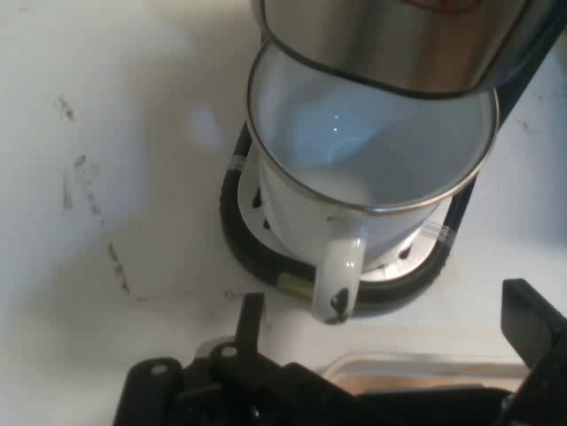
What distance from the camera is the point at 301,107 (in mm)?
196

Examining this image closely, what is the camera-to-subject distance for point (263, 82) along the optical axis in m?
0.183

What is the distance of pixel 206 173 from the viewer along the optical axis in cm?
27.9

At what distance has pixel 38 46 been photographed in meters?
0.309

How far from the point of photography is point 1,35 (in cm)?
31.2

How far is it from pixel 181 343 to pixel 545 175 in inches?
8.24

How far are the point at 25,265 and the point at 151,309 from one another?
0.209 feet

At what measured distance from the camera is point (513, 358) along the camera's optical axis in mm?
247

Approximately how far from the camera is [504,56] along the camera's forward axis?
121 millimetres

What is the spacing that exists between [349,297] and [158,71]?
19.2cm

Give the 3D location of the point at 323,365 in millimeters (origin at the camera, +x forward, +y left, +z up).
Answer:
(243, -18, -69)

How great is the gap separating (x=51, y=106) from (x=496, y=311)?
25.2 cm

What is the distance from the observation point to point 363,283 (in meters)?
0.236

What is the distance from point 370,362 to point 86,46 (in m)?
0.233

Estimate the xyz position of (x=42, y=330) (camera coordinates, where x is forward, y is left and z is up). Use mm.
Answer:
(242, 108, -53)

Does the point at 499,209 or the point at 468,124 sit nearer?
the point at 468,124

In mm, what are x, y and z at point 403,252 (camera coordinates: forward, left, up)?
(242, -54, -18)

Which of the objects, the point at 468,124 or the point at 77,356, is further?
the point at 77,356

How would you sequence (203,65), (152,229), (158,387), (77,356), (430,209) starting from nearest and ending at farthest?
(158,387)
(430,209)
(77,356)
(152,229)
(203,65)

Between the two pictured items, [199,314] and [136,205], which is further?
[136,205]

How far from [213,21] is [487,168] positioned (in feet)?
0.590

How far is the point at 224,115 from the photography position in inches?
11.63

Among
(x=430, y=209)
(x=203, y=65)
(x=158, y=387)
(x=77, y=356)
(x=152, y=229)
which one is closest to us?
(x=158, y=387)
